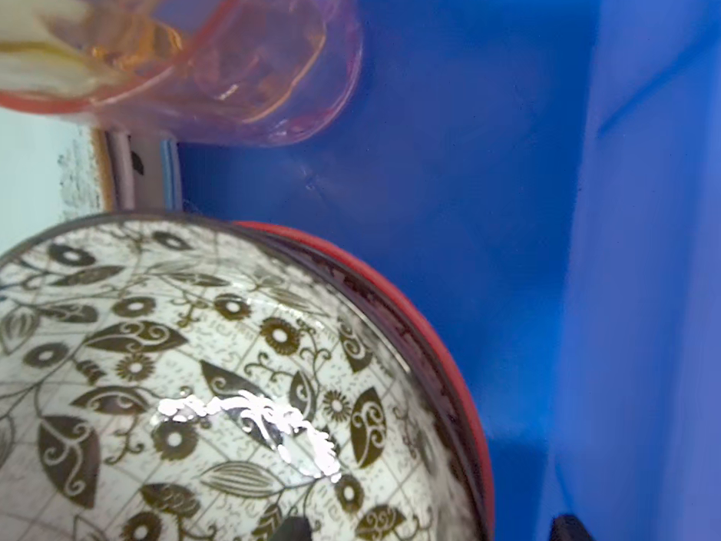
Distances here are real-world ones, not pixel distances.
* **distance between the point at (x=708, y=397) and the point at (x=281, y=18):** 9.9 cm.
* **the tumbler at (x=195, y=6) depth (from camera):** 8.4 cm.
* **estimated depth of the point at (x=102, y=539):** 14.2 cm.
